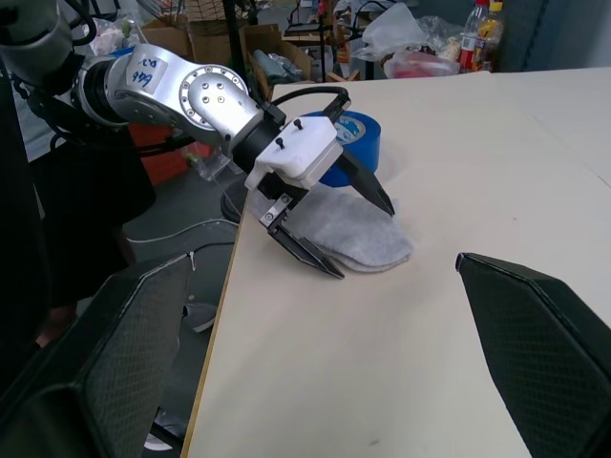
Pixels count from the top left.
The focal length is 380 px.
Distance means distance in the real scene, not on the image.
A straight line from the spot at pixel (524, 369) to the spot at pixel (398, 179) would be 35.3cm long.
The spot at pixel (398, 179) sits 41.2cm from the camera.
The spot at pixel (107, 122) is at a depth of 34.1cm.
